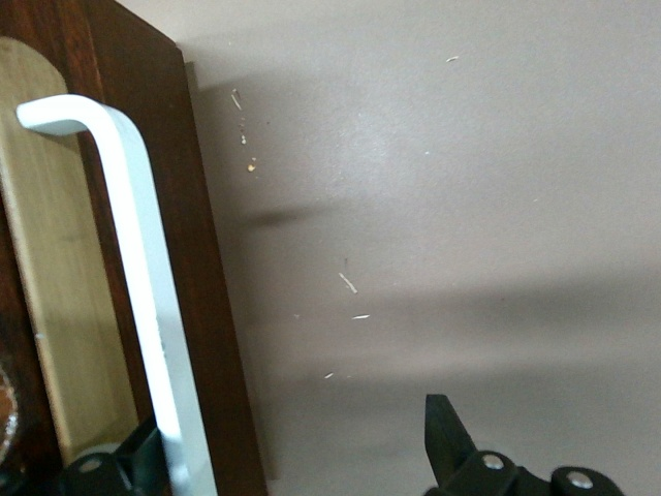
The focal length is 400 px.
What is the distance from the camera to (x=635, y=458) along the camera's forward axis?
236mm

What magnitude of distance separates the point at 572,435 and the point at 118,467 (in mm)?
251

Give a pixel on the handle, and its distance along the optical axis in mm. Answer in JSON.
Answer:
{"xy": [134, 259], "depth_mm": 124}

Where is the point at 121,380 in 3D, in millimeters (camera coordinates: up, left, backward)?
(-48, 79, -148)

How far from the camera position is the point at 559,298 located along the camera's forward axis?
0.770ft

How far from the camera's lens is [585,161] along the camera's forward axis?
0.733ft

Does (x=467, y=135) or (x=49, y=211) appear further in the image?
(x=467, y=135)

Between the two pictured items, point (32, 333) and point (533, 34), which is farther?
point (533, 34)

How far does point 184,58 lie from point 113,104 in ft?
0.371

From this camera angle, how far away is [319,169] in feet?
0.842

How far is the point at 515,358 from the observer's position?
0.244 meters

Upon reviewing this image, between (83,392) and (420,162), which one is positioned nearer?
(83,392)

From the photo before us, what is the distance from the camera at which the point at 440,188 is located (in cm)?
24.2

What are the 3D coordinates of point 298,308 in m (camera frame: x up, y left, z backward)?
(-0.038, 0.023, -0.270)

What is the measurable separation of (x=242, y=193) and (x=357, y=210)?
0.080m

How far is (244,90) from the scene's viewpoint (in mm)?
261

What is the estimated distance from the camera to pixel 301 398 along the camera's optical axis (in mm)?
278

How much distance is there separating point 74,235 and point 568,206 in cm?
24.3
